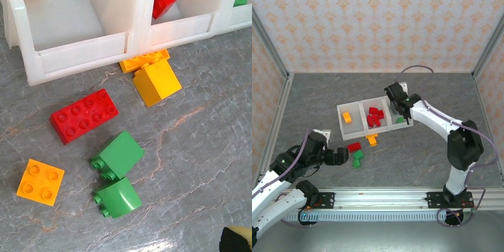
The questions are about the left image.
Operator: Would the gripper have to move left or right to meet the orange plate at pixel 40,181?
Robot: Left.
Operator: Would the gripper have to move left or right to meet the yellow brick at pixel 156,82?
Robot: Right.
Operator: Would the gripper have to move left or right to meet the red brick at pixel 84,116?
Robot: Left.
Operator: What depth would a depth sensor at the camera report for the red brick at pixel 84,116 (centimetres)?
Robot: About 24.4cm.
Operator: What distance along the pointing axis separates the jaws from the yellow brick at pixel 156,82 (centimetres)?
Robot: About 19.8cm.
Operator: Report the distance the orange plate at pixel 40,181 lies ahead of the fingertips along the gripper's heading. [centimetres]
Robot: About 10.0cm.
